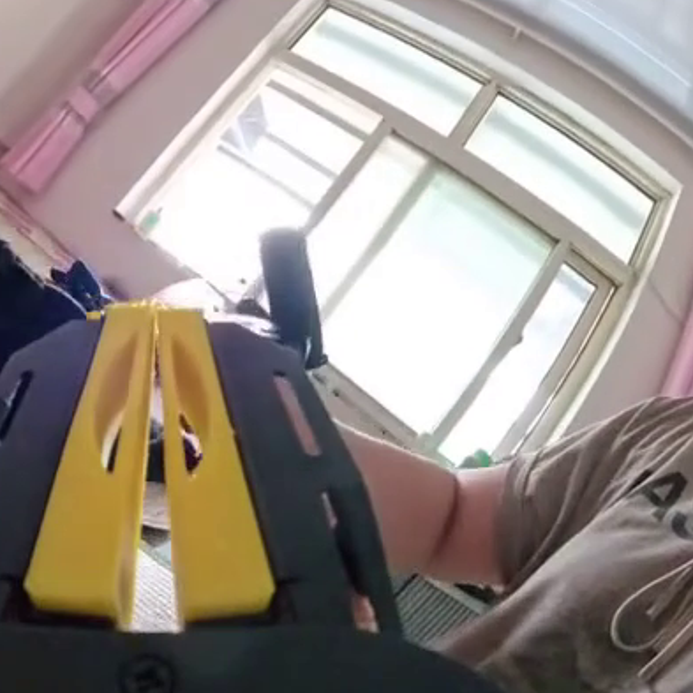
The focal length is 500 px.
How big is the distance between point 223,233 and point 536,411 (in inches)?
71.52

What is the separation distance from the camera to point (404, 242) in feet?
8.434

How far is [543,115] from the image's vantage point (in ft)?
8.552

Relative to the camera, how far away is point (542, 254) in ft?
8.475

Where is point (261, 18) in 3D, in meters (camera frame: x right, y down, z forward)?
(-0.366, -1.896, 2.496)

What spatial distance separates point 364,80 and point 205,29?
98.4 cm

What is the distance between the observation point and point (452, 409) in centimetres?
243.2

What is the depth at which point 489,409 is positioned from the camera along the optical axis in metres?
2.455

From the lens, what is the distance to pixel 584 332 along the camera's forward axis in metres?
2.477

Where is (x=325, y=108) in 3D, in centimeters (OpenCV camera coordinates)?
(-5.6, -133.4, 266.2)

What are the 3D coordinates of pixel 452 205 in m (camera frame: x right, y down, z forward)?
(0.583, -0.714, 2.606)

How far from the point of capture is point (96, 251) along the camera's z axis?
88.80 inches

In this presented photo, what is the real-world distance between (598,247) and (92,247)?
2.631 m

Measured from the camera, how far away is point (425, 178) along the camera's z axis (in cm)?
260.5

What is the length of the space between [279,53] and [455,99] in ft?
3.479

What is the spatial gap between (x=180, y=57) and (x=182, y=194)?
33.12 inches

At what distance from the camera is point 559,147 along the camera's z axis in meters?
2.633

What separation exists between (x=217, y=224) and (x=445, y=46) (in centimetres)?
170.4
